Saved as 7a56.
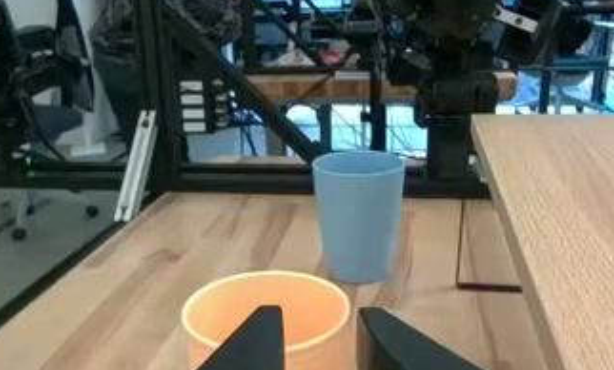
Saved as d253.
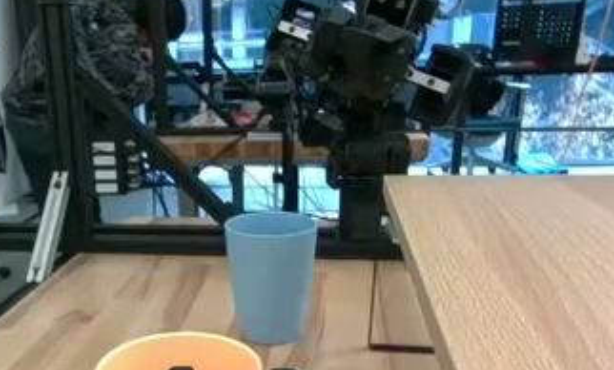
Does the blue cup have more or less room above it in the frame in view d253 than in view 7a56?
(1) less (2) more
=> (2)
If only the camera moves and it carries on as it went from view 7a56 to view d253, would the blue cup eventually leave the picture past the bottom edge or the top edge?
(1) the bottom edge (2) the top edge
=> (1)
